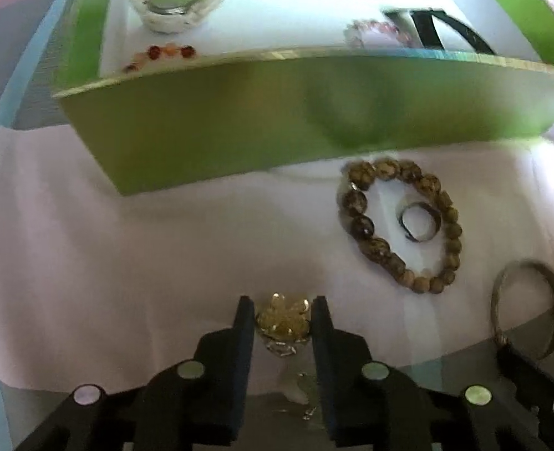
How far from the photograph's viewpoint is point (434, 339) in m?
0.138

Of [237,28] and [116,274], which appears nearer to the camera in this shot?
[116,274]

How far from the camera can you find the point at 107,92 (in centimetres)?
8.1

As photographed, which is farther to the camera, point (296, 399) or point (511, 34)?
point (511, 34)

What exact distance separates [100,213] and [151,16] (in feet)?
0.394

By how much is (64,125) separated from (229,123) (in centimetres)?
10.5

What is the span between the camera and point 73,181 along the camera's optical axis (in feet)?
0.463

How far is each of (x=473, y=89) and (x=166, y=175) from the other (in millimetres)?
134

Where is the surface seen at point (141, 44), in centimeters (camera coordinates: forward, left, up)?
(17.1, 8.1, 10.7)

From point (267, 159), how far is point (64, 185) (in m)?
0.098

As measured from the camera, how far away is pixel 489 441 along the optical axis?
0.163 ft

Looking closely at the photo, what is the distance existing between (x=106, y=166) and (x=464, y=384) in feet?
0.603

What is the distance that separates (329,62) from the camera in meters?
0.092

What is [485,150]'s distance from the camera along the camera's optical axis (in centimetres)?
17.5

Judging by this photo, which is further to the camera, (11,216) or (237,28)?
(237,28)

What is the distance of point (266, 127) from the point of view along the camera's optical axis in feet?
0.394

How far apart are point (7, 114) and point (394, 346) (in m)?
0.242

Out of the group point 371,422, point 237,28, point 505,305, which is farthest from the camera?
point 237,28

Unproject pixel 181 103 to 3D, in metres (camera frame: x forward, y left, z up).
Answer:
(0.096, 0.029, 0.037)

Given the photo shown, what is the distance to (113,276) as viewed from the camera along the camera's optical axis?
0.430 ft

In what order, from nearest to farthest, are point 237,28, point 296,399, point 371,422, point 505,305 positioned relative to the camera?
point 371,422 < point 296,399 < point 505,305 < point 237,28

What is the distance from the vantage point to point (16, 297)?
121 mm

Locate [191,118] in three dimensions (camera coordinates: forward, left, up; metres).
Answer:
(0.103, 0.027, 0.034)
